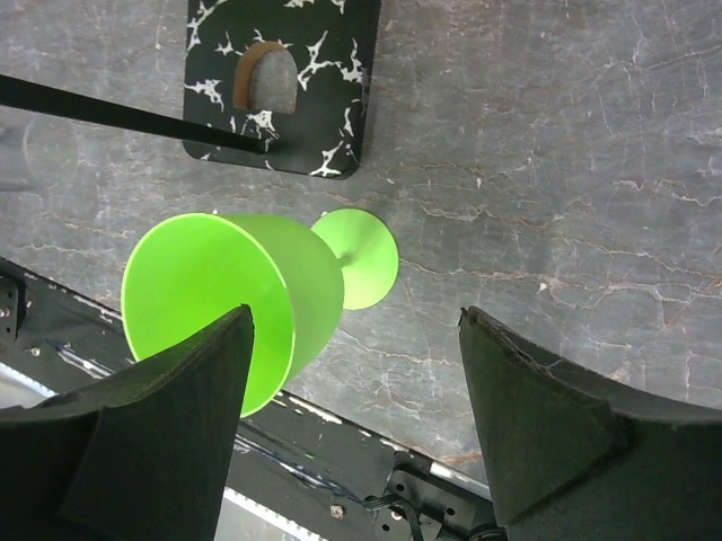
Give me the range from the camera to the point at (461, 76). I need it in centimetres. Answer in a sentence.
In camera coordinates, the point at (461, 76) has a depth of 27.8 centimetres.
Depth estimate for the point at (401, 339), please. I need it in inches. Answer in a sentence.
From the viewpoint of this photo, the point at (401, 339) is 12.7 inches away.
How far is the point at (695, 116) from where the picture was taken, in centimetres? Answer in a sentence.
From where the picture was taken, the point at (695, 116) is about 24.2 centimetres away.
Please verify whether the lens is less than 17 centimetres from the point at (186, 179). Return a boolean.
False
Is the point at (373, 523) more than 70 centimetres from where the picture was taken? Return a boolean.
False
